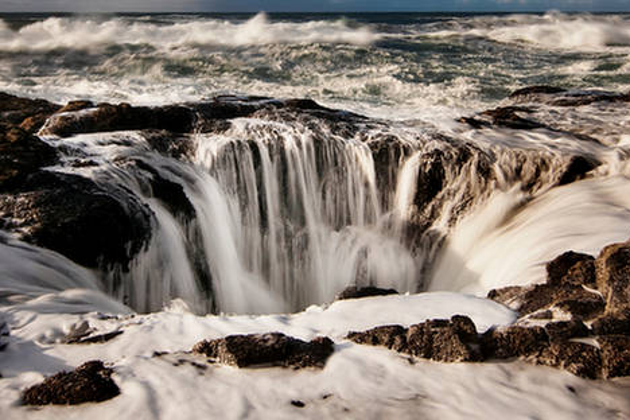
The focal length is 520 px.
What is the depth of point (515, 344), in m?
3.004
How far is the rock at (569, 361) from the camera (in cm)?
283.2
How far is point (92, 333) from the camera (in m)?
3.359
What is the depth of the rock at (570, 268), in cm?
394.0
